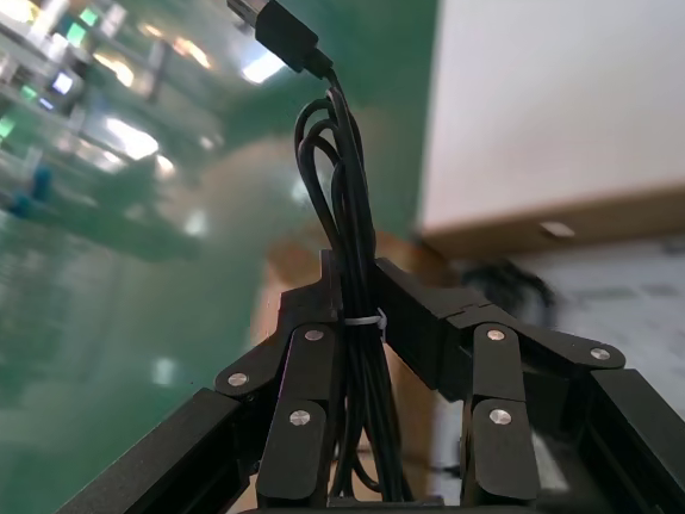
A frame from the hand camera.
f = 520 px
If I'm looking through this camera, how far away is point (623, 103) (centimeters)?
36.3 cm
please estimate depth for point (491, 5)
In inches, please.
19.1 in
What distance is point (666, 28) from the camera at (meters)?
0.362 m
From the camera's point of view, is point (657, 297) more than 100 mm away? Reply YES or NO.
YES
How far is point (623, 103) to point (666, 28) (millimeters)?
58 mm
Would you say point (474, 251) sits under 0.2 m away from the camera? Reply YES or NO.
NO
